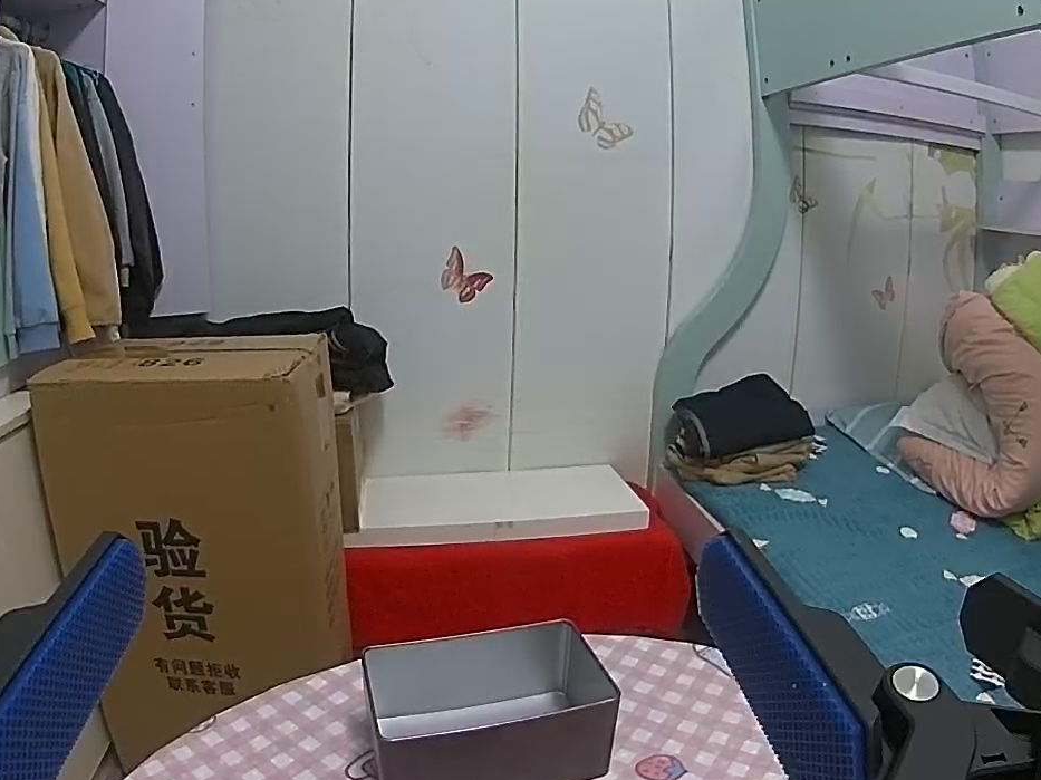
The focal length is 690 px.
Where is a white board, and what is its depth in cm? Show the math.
Pixel: (433, 68)
Edges: (350, 187), (514, 187)
Apparent size = 514 − 350 = 164 px
Real size ≈ 39.6 cm
Depth = focal length × real size ÷ apparent size = 690 × 39.6 ÷ 164 = 166.6 cm
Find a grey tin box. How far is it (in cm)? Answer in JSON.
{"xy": [494, 732], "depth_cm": 34.1}
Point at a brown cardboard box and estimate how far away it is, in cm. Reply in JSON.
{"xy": [198, 451], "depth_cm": 95.7}
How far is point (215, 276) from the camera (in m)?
1.645
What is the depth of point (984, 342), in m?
1.220
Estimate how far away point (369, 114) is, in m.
1.594
